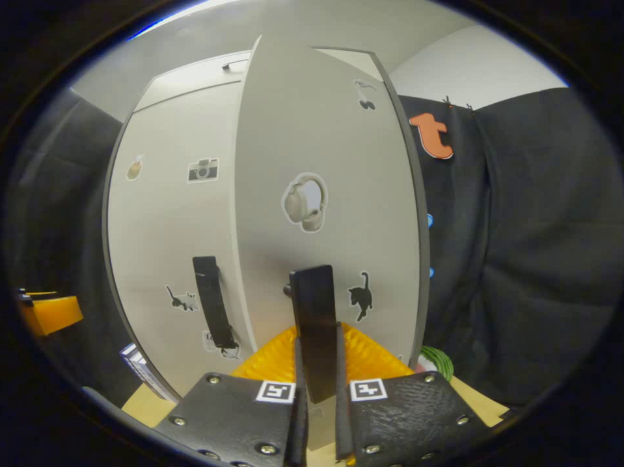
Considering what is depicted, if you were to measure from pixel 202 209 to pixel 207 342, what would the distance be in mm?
210

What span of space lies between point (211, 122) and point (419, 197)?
32.2 centimetres

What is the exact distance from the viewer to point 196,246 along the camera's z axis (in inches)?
8.97

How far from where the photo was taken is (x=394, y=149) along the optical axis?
0.812 feet

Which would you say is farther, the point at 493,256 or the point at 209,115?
the point at 493,256

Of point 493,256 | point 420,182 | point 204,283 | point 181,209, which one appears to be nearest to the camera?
point 204,283

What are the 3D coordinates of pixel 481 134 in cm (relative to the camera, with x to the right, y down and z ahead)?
(91.4, -63.4, 72.2)

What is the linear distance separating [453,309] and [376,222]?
93.1 centimetres

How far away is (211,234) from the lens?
0.23 meters

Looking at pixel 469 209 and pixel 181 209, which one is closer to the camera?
pixel 181 209

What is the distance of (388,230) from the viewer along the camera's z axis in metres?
0.23

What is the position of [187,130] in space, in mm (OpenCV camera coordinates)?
(-185, -172, 230)

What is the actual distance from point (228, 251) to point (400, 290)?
223 millimetres

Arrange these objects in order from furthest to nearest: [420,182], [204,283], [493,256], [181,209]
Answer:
[493,256]
[420,182]
[181,209]
[204,283]

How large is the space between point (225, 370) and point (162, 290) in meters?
0.17

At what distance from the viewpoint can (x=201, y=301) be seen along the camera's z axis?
20.0 cm

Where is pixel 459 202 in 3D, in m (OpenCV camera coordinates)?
(0.646, -0.162, 0.742)

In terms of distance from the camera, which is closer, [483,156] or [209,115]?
[209,115]

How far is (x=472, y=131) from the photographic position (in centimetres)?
73.2

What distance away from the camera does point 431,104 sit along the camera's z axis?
754 mm

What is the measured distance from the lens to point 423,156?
0.74m

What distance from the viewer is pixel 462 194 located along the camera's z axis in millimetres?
740

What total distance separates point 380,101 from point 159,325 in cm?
50.6
